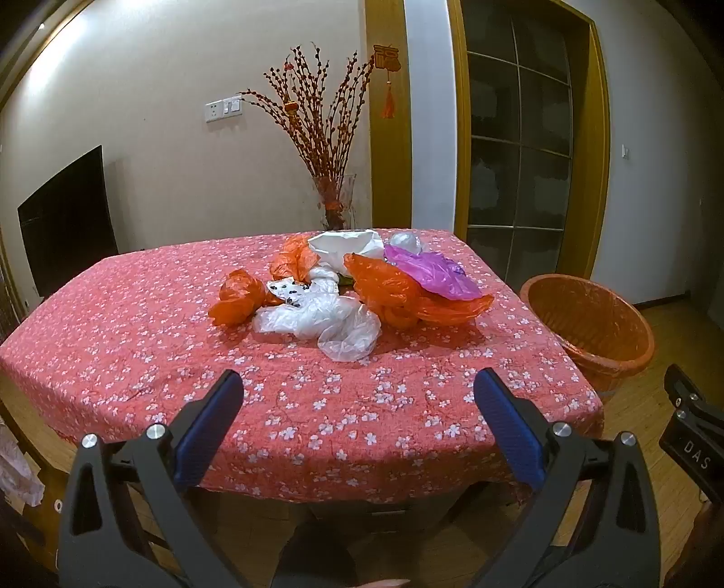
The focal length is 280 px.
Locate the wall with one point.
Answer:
(91, 91)

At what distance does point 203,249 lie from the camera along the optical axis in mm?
630

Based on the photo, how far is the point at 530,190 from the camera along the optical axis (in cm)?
123.0

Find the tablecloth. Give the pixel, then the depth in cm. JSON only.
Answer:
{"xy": [136, 344], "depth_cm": 28.5}

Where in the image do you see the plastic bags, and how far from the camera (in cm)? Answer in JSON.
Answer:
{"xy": [383, 285], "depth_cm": 28.6}

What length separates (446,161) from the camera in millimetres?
1017

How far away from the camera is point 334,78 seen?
83.1 centimetres

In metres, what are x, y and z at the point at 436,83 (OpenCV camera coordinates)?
(0.283, -0.797, 0.789)

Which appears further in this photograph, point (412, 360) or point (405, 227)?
point (405, 227)

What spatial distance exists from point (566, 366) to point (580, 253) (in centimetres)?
158.6

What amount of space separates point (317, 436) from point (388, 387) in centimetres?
7.8

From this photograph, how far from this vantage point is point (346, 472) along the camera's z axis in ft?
0.620

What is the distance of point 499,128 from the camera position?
1.043 m

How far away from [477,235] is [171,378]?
149.4cm

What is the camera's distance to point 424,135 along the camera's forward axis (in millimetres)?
958

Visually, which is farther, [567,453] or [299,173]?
[299,173]

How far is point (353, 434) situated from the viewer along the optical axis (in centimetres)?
19.7

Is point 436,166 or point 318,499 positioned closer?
point 318,499

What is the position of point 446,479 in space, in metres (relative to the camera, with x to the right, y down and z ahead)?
(0.075, 0.161, 0.199)

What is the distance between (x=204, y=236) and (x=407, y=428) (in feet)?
4.053
